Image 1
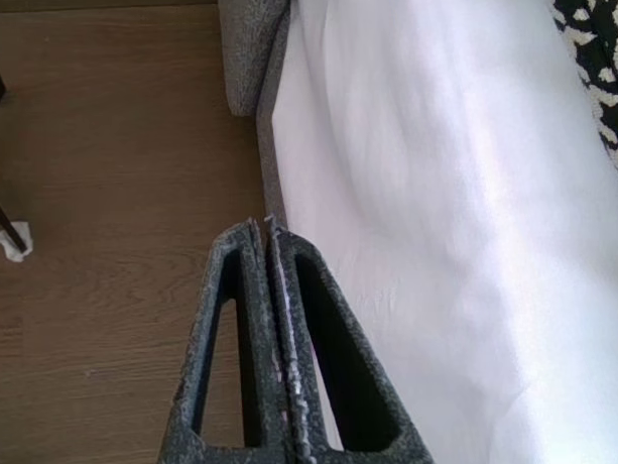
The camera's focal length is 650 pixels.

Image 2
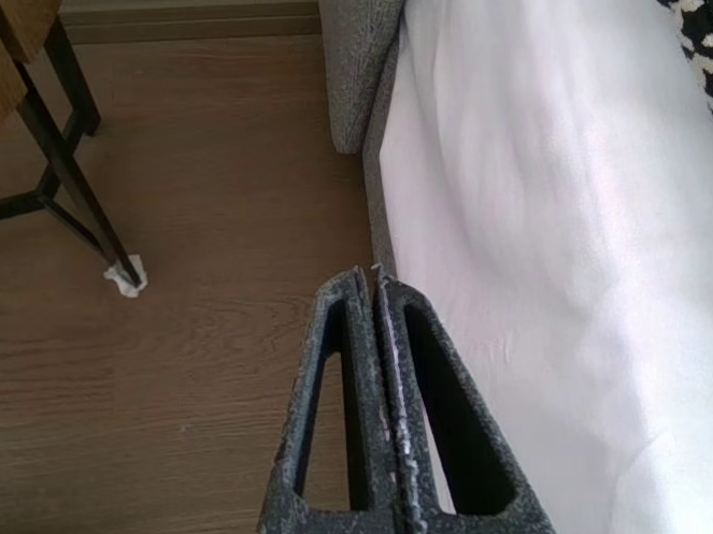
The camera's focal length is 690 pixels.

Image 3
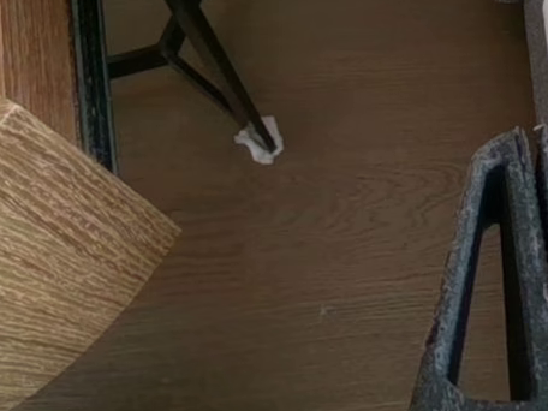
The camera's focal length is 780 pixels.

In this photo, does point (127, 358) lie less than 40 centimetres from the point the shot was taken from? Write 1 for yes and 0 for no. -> 0
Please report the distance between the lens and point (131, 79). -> 87.0 centimetres.
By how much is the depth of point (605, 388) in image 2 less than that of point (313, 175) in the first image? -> 20.0 centimetres.
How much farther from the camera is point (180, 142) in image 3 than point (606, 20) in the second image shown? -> 58.6 centimetres.
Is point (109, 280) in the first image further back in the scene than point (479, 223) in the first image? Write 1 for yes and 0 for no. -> 1
